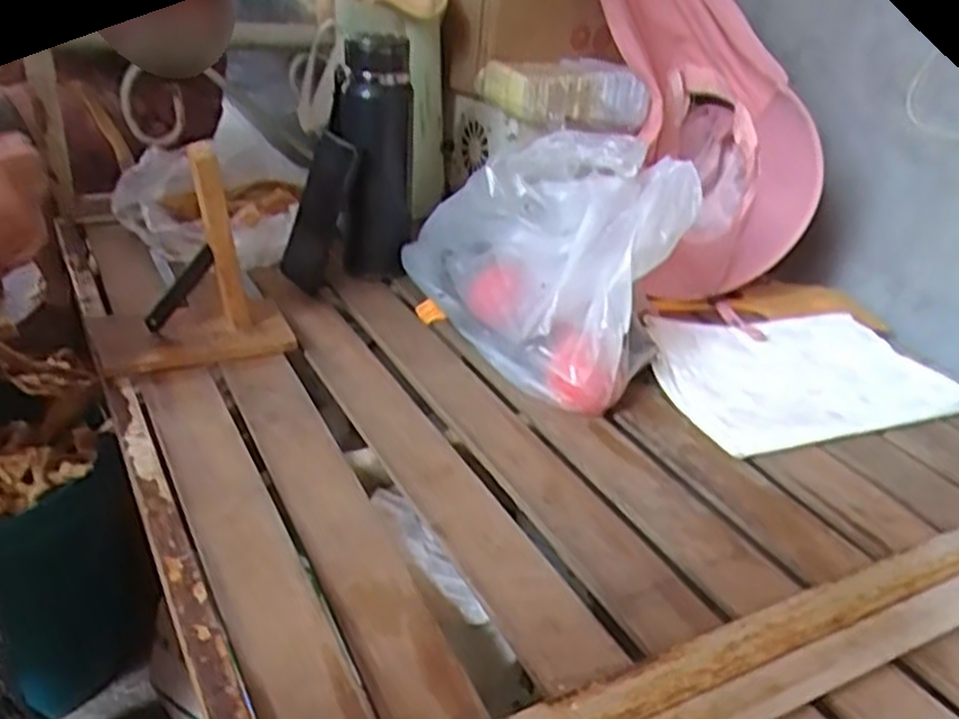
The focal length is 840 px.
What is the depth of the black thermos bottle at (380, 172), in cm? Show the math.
Opposite edges: (372, 34), (369, 277)
Real span: about 27.8 cm
Apparent span = sqrt((372 - 369)^2 + (277 - 34)^2) = 243 px
Distance from the camera = focal length * real span / apparent span = 840 * 27.8 / 243 = 96.1 cm
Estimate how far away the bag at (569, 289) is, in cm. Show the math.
Opposite edges: (689, 162), (507, 380)
Real span: about 28.0 cm
Apparent span = sqrt((689 - 507)^2 + (380 - 162)^2) = 284 px
Distance from the camera = focal length * real span / apparent span = 840 * 28.0 / 284 = 82.8 cm
